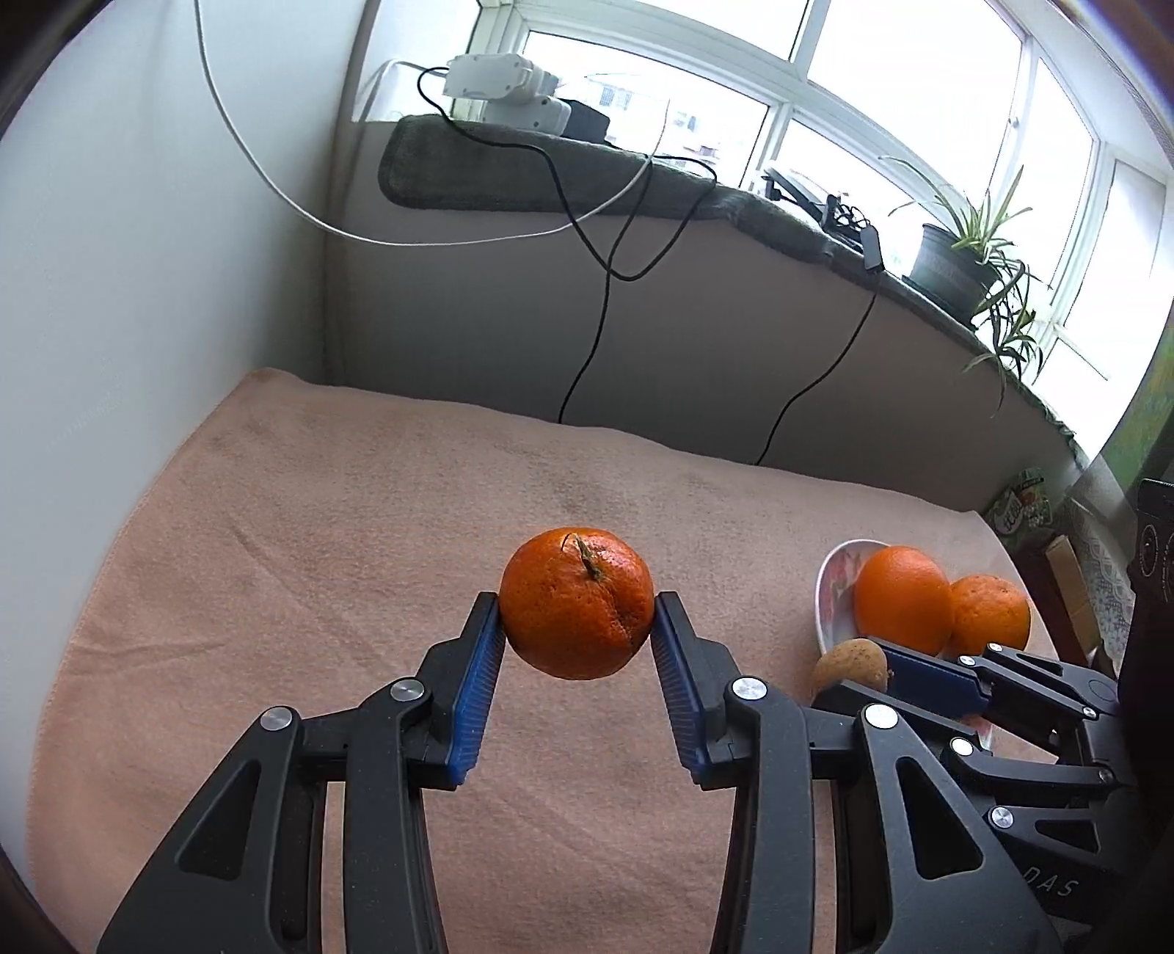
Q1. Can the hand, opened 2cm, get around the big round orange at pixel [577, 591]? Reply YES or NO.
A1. NO

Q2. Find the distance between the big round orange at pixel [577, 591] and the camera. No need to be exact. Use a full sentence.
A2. From where the picture was taken, the big round orange at pixel [577, 591] is about 0.10m away.

